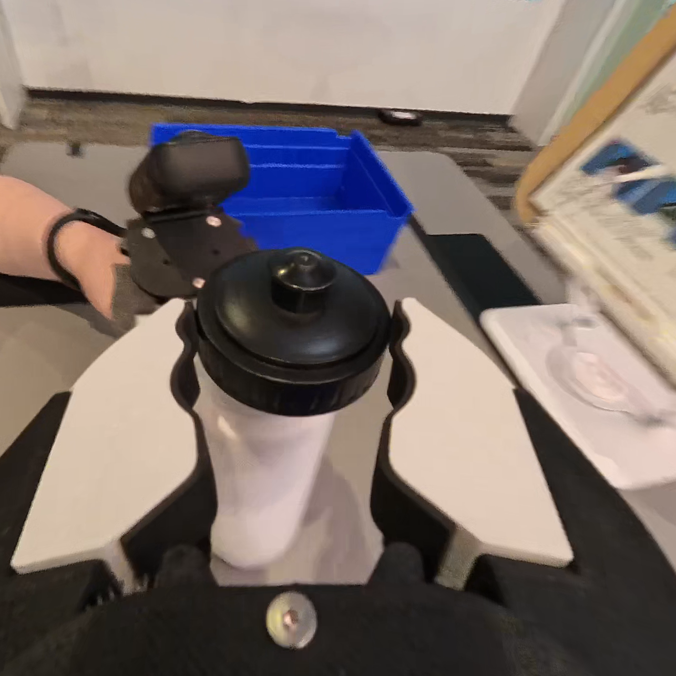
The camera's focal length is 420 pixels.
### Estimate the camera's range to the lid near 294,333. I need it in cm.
I'd say 12.5 cm.

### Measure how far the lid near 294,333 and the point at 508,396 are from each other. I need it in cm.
I get 6.0 cm.

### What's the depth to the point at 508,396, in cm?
I'd say 9.4 cm.

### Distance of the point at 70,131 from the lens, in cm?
I'd say 207.6 cm.

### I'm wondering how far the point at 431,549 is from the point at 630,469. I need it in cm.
Looks like 44.4 cm.

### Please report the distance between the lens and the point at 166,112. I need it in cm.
244.0 cm or so.

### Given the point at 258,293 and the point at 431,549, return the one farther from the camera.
The point at 258,293 sits farther back.

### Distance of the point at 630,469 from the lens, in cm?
I'd say 42.7 cm.

